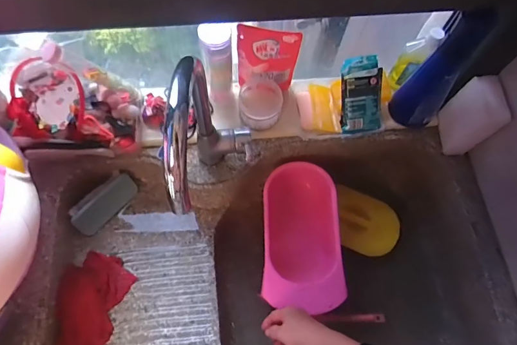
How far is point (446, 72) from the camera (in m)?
0.601
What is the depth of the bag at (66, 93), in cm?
63.5
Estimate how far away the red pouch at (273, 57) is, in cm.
68.2
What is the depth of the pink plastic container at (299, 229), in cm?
75.7
